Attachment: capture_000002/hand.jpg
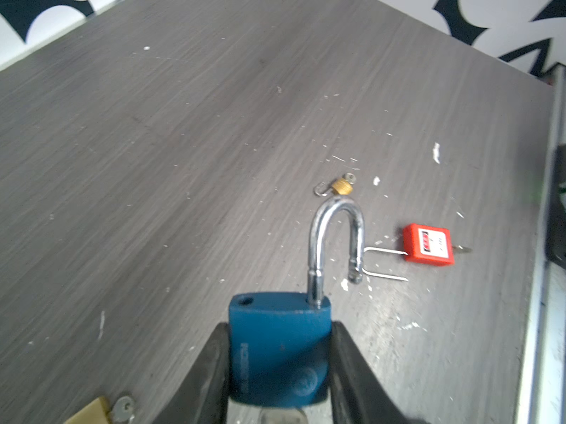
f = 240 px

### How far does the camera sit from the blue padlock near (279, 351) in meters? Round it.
About 0.09 meters

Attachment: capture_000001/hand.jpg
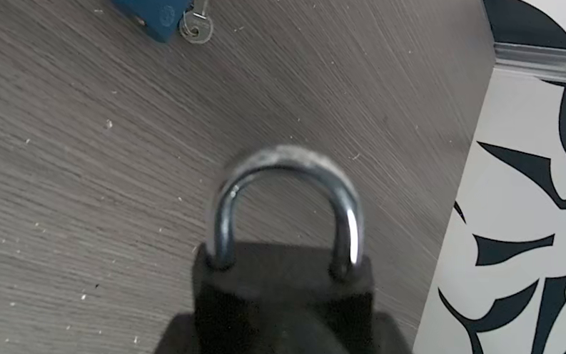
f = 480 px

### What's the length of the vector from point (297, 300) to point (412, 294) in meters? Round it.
About 0.62 meters

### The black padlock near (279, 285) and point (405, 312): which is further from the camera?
Point (405, 312)

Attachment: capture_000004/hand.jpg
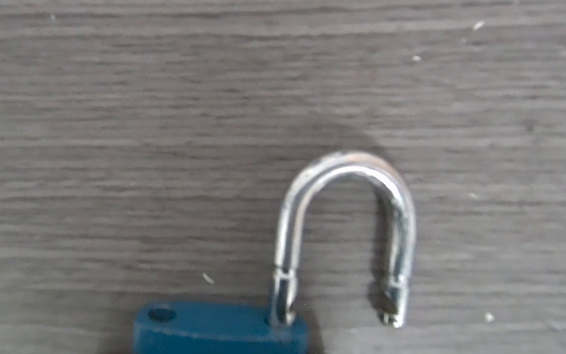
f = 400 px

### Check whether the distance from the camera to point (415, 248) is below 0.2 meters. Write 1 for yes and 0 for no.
1

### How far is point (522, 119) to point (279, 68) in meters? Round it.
About 0.06 meters

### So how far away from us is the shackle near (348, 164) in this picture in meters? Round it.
About 0.10 meters

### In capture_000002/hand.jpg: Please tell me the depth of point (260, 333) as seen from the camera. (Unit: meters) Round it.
About 0.08 meters

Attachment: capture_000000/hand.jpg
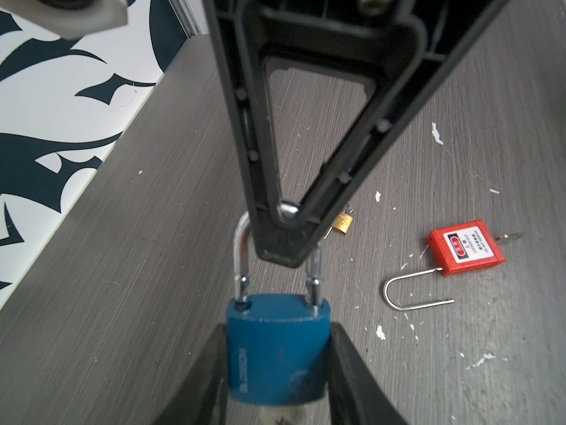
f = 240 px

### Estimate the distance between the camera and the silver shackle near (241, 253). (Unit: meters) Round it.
About 0.08 meters

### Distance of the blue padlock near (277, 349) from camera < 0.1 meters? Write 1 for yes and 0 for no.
1

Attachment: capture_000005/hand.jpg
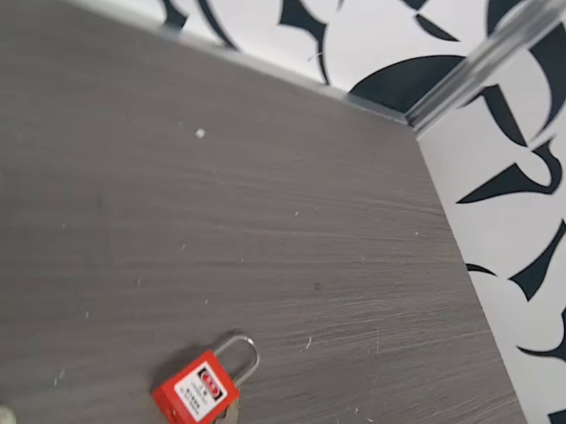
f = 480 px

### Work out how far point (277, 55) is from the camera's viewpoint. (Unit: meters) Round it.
About 0.65 meters

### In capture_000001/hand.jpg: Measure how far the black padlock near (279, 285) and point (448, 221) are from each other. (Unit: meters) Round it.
About 0.69 meters

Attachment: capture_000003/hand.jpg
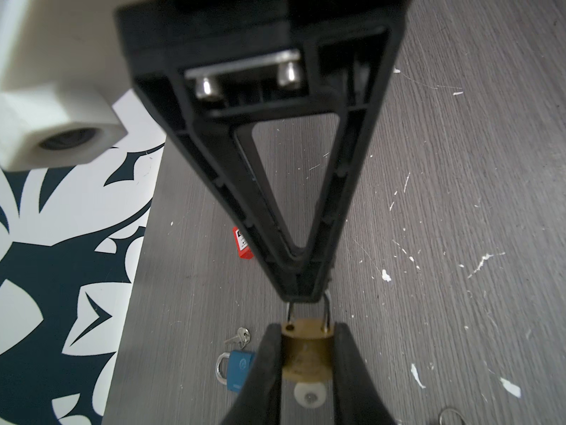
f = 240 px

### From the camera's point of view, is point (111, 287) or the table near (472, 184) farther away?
Point (111, 287)

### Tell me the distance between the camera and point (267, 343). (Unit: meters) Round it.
About 0.08 meters

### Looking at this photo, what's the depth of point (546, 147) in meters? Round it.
About 0.17 meters

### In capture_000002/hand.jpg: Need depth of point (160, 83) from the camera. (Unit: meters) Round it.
About 0.33 meters

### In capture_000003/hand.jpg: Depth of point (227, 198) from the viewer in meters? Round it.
About 0.08 meters

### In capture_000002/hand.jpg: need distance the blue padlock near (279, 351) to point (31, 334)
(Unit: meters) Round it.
About 0.26 meters

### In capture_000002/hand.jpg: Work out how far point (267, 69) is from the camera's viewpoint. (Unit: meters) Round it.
About 0.37 meters

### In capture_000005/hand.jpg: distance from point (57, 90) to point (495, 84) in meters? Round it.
About 0.60 meters

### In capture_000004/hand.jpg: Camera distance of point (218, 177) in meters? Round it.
About 0.09 meters

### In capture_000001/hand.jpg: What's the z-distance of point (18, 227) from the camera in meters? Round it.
About 0.22 meters

